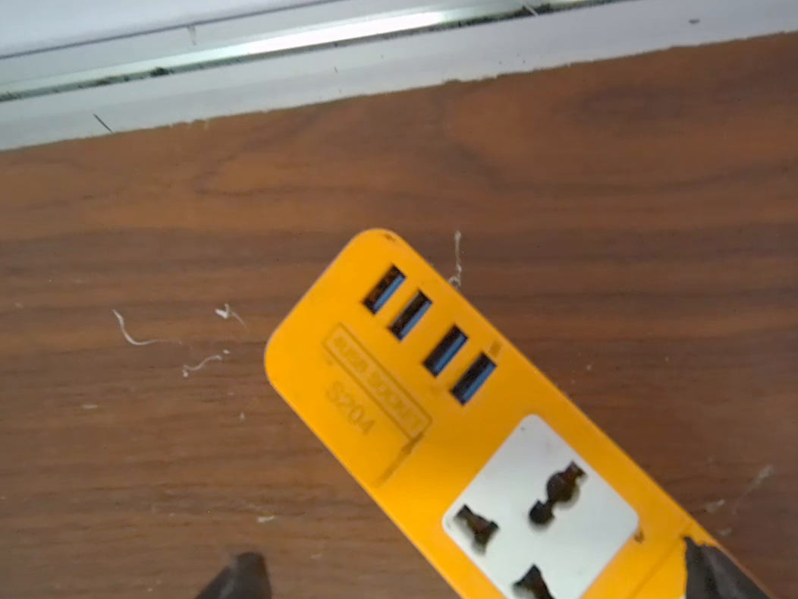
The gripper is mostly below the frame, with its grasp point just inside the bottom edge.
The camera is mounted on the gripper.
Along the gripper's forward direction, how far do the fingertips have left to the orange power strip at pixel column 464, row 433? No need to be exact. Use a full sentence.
Along where the gripper points, the separation between its tips and the orange power strip at pixel column 464, row 433 is 3 cm.

